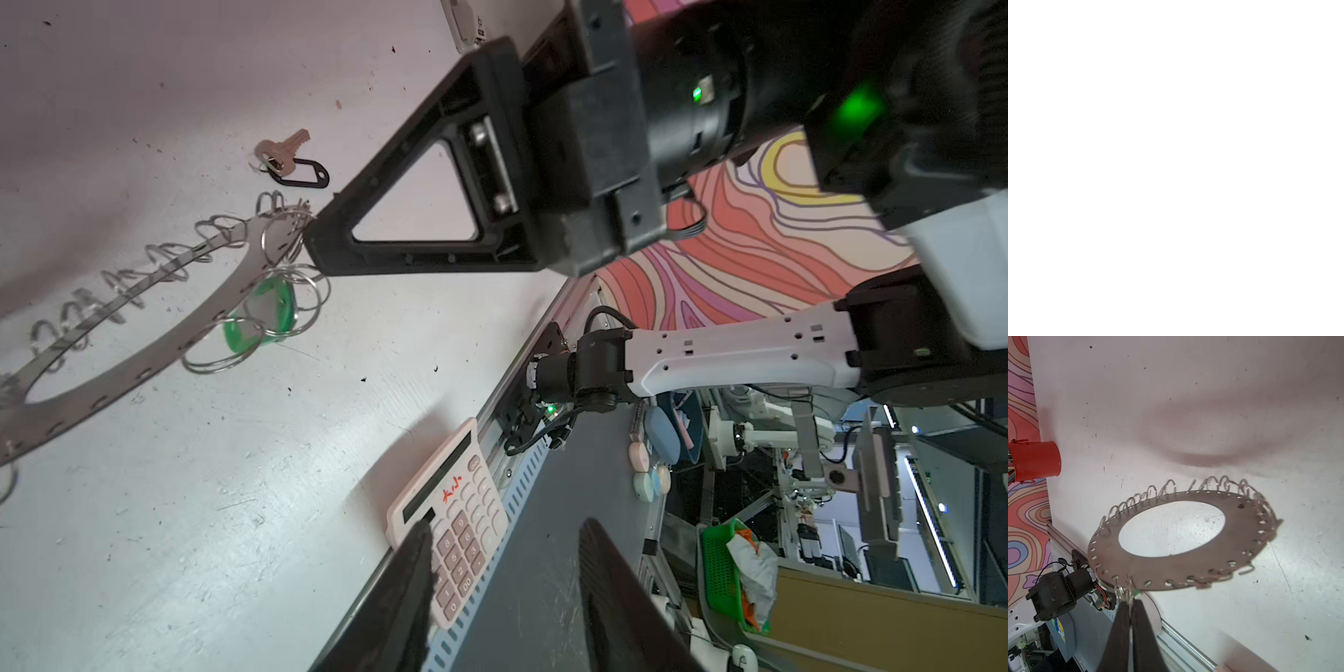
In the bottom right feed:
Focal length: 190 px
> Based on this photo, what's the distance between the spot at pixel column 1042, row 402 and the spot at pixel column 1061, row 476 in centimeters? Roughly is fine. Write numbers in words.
Twenty centimetres
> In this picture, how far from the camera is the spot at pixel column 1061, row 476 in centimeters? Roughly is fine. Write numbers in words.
Forty-six centimetres
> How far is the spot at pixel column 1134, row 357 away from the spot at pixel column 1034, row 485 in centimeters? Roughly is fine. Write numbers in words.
Fifty-two centimetres
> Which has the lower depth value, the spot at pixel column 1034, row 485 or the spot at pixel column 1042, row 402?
The spot at pixel column 1042, row 402
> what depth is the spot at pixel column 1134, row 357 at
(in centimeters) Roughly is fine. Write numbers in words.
Twenty-six centimetres
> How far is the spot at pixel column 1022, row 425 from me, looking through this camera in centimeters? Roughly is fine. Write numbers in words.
Forty-eight centimetres
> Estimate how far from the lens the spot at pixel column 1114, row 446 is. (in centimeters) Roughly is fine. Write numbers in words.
Thirty-two centimetres
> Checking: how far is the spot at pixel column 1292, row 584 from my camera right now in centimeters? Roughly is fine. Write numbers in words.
Twenty-two centimetres
